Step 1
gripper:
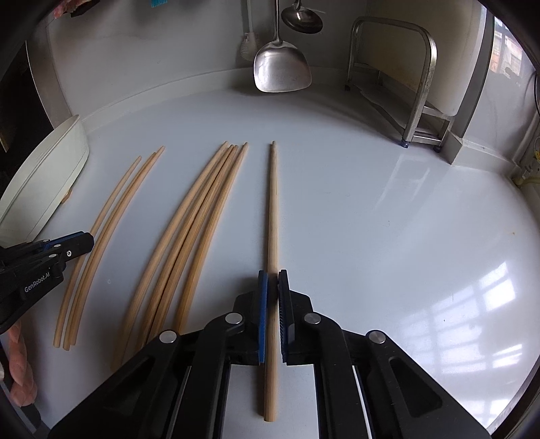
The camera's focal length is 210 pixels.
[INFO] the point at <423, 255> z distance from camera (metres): 0.132
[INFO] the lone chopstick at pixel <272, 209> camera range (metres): 0.157
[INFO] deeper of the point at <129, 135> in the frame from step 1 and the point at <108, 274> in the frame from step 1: point at <129, 135> in the frame from step 1
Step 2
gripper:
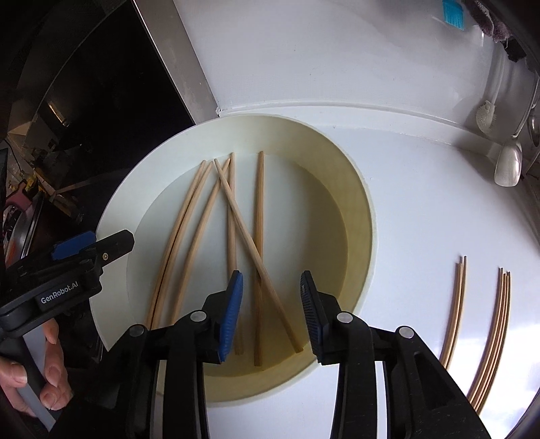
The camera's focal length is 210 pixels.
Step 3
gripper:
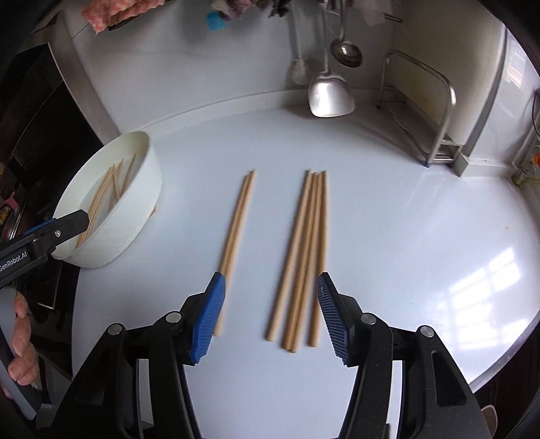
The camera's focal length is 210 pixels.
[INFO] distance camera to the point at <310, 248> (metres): 0.233
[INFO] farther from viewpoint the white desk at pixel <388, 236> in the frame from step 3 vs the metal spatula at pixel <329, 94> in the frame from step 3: metal spatula
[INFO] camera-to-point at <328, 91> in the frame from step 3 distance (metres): 0.319
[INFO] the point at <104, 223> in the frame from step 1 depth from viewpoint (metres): 0.160
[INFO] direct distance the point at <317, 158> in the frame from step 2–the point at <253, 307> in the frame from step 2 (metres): 0.155
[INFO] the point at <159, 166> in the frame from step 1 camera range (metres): 0.200
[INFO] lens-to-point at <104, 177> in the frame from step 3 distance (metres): 0.341
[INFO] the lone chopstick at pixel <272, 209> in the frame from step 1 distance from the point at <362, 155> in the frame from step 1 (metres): 0.123
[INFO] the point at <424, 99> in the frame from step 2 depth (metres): 0.207
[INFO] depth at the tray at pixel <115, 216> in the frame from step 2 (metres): 0.207
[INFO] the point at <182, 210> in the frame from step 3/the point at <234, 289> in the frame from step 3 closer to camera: point at <234, 289> in the frame from step 3
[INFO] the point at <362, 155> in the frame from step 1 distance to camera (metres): 0.198
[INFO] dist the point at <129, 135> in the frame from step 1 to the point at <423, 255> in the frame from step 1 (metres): 0.417
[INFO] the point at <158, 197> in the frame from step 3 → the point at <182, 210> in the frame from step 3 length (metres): 0.069
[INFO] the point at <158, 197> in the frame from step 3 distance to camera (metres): 0.315
